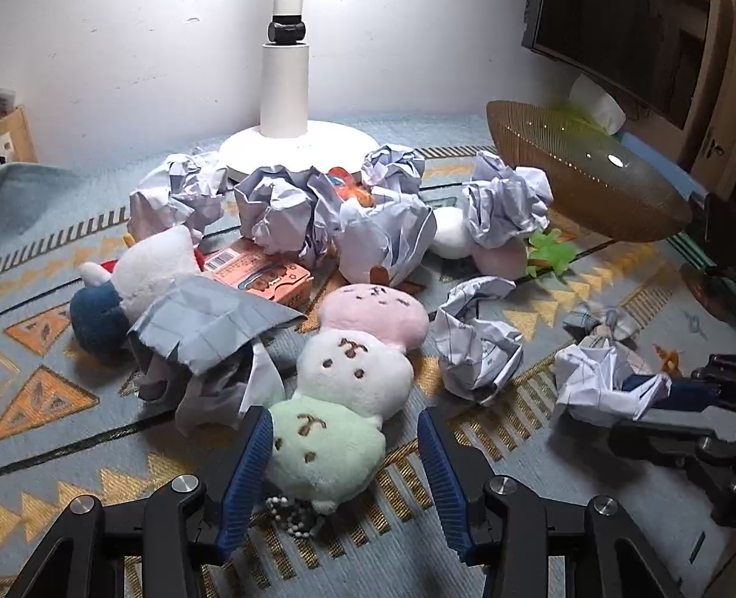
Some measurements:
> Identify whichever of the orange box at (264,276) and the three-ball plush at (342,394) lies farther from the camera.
orange box
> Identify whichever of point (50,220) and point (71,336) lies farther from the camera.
point (50,220)
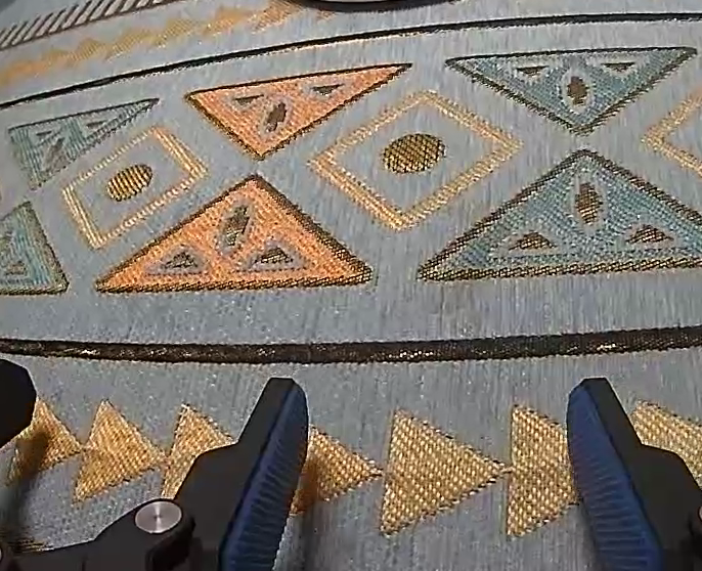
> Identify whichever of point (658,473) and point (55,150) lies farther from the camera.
point (55,150)
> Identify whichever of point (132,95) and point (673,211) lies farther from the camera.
point (132,95)
